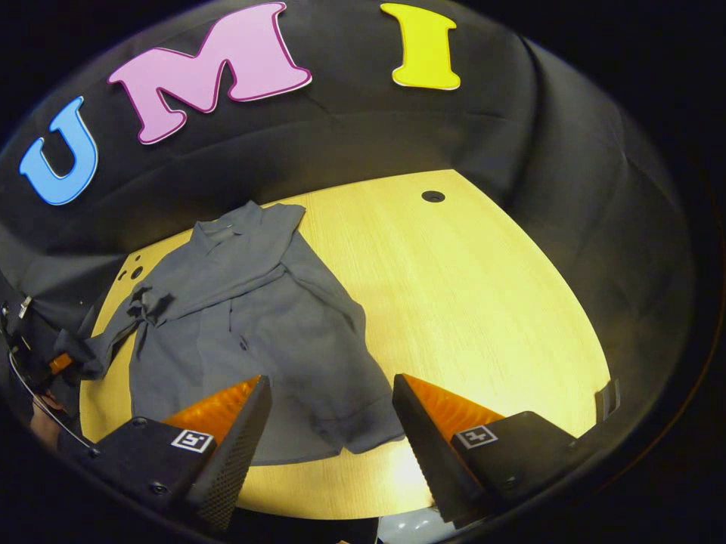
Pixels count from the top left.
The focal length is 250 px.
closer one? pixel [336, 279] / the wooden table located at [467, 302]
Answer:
the wooden table located at [467, 302]
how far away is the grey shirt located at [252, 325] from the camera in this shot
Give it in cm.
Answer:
approximately 32.2 cm
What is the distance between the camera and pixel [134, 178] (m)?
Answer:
approximately 0.327 m
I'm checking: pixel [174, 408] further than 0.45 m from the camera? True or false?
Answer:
false
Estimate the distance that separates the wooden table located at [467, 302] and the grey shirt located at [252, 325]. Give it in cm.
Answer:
approximately 31.3 cm
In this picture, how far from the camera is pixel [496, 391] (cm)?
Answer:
approximately 22.4 cm
